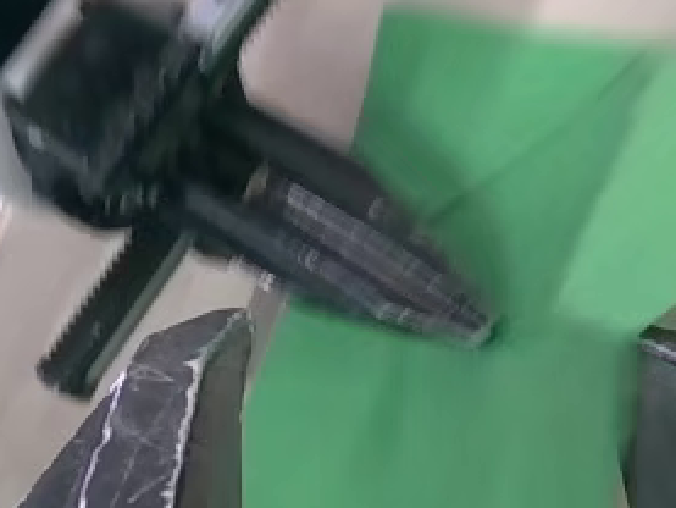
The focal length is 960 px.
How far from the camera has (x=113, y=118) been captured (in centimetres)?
17.2

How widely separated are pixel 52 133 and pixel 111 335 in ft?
0.15

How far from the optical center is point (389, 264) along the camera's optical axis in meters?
0.17

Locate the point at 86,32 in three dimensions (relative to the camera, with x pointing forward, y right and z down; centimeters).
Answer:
(17.6, -4.6, -4.1)

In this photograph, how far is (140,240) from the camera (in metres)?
0.20

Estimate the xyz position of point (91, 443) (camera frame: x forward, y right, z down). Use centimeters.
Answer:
(7.1, -1.8, 1.4)

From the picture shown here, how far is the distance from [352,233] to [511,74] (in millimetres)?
51

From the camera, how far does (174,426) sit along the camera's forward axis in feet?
0.23

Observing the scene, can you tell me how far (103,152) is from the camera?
17.2 centimetres

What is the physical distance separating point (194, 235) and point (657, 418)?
0.12m

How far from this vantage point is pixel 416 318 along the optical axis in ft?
0.56

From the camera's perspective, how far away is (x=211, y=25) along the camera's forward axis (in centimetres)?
17.8

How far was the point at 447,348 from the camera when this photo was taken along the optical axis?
0.19m

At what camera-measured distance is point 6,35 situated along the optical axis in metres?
0.16

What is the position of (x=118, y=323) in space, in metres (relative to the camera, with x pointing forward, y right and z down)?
(0.200, -0.046, 0.014)

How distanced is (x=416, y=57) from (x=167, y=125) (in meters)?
0.07
